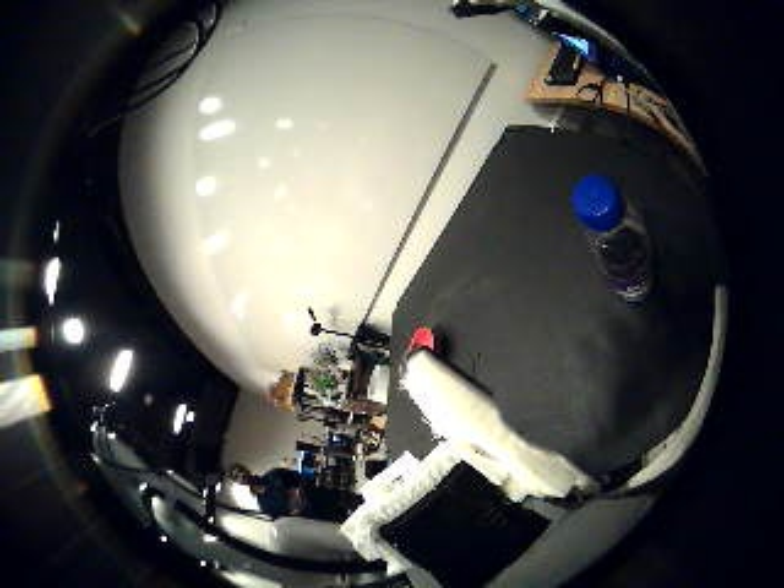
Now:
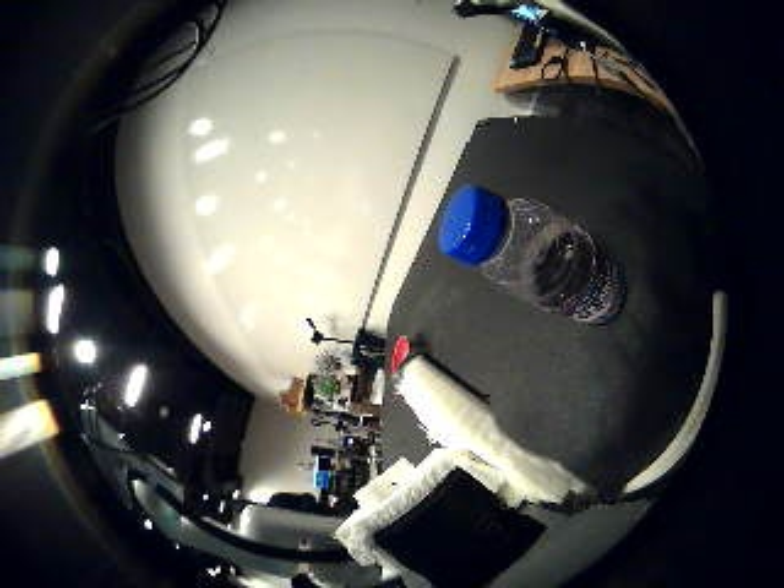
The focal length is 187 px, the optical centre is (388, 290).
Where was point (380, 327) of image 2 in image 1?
[383, 322]
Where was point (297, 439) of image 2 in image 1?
[282, 434]
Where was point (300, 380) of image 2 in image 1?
[290, 374]
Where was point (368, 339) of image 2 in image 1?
[368, 333]
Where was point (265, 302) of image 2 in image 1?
[263, 290]
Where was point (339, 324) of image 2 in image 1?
[338, 317]
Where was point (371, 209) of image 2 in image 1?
[390, 200]
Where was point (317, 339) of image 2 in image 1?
[316, 330]
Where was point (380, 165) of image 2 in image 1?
[407, 157]
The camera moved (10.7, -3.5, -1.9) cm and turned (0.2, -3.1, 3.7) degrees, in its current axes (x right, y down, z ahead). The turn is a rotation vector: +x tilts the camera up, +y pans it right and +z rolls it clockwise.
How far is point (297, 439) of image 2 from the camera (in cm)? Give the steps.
Same point in image 1: (282, 434)
Lens distortion: too large to triangulate
Depth by eye ~ 413.2 cm
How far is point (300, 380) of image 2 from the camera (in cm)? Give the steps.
Same point in image 1: (290, 374)
Lens distortion: too large to triangulate
Depth by eye ~ 254.8 cm
